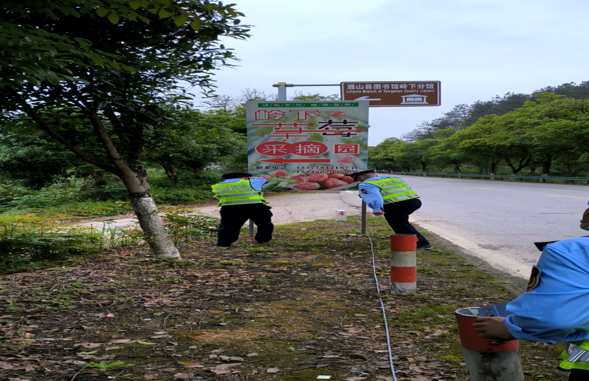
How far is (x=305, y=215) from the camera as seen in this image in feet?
49.6

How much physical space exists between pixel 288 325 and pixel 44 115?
13.3 ft

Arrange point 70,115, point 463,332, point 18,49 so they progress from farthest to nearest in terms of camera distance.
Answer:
1. point 70,115
2. point 18,49
3. point 463,332

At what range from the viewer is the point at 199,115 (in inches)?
276

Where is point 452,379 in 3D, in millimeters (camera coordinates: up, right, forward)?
(-1167, 975, 3278)

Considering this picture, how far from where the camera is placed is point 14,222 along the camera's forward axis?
28.9 ft

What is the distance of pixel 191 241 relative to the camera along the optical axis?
32.5 ft

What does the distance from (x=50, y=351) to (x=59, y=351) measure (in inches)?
2.3

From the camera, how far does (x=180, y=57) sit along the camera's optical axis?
6.46 meters

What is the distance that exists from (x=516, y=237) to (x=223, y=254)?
5236mm

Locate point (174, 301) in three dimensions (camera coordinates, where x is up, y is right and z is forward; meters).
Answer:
(-1.10, -1.19, 5.22)

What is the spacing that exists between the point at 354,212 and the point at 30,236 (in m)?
9.53

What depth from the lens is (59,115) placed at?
643 centimetres

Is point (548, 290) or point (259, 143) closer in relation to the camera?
point (548, 290)

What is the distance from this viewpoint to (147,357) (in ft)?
11.9

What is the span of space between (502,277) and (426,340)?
8.42ft

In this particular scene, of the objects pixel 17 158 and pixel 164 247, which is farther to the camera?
pixel 17 158

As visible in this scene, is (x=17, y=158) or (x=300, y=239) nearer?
(x=300, y=239)

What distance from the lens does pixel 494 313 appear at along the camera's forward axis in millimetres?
2071

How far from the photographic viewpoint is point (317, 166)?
982 centimetres

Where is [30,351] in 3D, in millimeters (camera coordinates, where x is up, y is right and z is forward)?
(-1137, -1857, 3683)

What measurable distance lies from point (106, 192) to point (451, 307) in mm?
19572

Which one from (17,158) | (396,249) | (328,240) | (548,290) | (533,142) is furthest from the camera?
(533,142)
